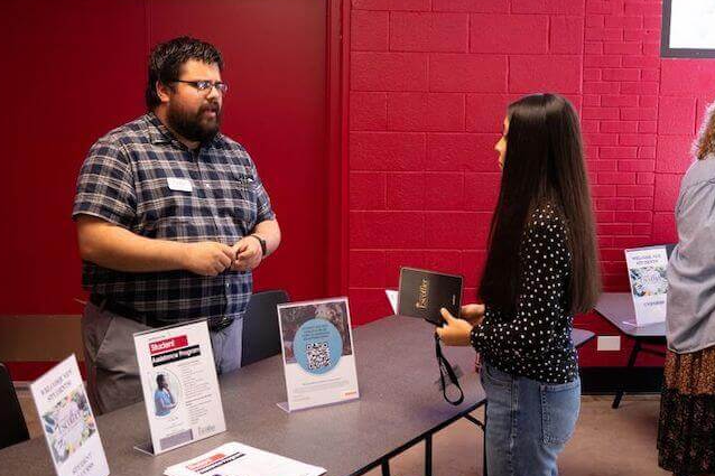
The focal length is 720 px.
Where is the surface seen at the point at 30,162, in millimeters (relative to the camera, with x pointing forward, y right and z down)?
(3823, -1715, -396)

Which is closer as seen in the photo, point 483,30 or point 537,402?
point 537,402

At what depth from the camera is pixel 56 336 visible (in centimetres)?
390

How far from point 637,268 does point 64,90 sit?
9.80 feet

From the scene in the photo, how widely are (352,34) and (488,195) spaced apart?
1103mm

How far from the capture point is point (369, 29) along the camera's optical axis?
3.66m

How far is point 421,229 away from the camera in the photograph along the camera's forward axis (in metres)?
3.80

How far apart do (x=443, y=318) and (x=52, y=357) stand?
9.20ft

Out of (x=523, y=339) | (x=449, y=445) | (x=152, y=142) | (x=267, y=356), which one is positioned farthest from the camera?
(x=449, y=445)

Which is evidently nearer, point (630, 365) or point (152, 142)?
point (152, 142)

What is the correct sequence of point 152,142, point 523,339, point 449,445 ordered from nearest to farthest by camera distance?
point 523,339, point 152,142, point 449,445

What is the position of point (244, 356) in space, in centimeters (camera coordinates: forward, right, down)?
(256, -40, 42)

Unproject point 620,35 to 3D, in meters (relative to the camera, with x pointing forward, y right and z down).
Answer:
(3.79, 1.42, -1.10)

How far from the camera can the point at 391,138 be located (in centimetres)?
372

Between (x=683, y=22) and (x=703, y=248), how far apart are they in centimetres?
214

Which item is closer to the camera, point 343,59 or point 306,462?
point 306,462

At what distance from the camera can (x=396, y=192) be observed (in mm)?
3764

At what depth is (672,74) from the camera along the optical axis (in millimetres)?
3854

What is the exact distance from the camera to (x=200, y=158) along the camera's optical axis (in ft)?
7.04

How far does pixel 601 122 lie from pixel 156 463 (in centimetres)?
311

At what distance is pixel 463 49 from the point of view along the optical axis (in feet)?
12.1

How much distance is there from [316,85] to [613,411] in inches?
92.5

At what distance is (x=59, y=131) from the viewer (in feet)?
12.5
